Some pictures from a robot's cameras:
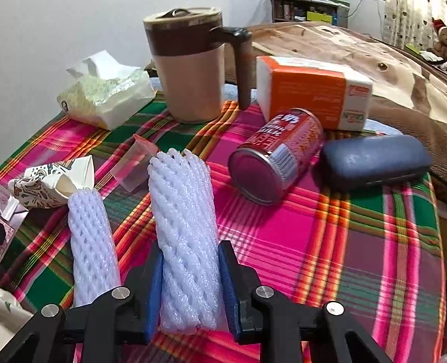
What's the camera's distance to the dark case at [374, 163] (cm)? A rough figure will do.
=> 19 cm
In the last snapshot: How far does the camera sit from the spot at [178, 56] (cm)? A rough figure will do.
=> 22 cm
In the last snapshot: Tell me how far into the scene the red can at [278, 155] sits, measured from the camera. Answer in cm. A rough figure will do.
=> 16 cm
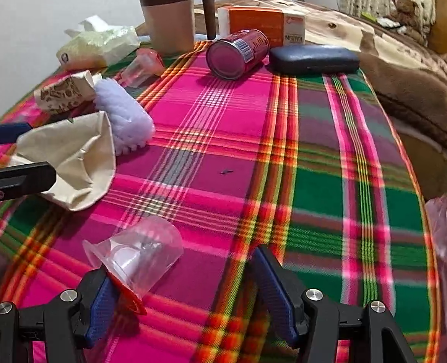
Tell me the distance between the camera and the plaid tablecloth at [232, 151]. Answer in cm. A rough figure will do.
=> 18 cm
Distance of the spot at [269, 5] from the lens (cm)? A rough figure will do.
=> 103 cm
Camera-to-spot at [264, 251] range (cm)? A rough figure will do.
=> 11 cm
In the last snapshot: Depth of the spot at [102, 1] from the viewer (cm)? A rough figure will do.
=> 95 cm
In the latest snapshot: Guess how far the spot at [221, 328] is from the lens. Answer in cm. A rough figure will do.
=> 10 cm
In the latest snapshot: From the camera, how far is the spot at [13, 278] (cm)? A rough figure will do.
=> 10 cm
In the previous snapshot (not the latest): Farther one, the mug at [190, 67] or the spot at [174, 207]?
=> the mug at [190, 67]
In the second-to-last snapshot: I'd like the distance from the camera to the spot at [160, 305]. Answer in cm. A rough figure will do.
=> 9 cm
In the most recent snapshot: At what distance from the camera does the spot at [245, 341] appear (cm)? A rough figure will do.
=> 9 cm
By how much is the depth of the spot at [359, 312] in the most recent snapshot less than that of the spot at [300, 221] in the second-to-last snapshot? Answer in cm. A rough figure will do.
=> 11 cm
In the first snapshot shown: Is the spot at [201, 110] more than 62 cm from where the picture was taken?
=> no
